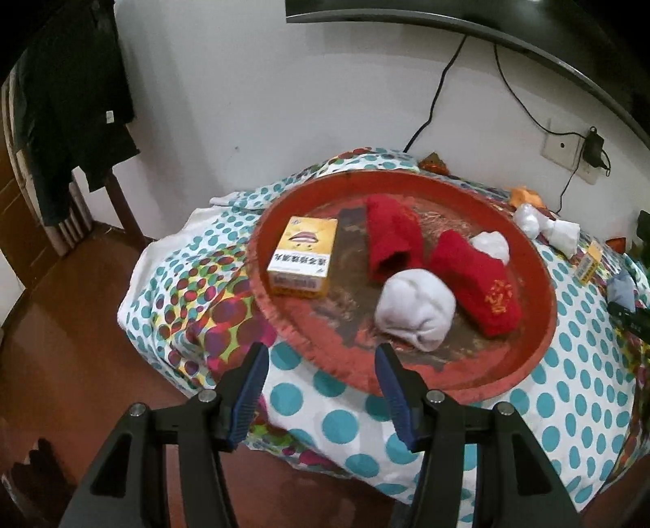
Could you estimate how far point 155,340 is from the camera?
13.69 inches

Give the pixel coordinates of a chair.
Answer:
(77,101)

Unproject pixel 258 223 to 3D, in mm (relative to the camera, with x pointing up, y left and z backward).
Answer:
(59, 64, -246)

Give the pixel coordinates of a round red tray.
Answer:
[540, 325]

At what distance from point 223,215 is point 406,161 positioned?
0.462 metres

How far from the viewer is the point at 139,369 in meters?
0.768

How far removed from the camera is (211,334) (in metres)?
0.199

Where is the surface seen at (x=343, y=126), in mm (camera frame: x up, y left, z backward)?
(332, -49, -465)

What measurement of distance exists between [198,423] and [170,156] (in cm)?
96.5

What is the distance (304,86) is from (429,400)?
58.5 centimetres

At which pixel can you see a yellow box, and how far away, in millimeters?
[302,258], 215 millimeters

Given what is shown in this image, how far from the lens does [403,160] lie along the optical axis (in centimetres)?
41.0

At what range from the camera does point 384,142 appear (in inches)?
17.93

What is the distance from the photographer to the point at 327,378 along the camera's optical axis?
0.171 m

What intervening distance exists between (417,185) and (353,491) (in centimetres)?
77.4

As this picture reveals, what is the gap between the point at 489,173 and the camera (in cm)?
39.5

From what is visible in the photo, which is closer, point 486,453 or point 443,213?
point 486,453

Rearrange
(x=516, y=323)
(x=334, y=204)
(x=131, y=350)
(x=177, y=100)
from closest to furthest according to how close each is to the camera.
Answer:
(x=516, y=323) → (x=334, y=204) → (x=177, y=100) → (x=131, y=350)

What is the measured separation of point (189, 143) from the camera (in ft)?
2.097

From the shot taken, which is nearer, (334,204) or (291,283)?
(291,283)
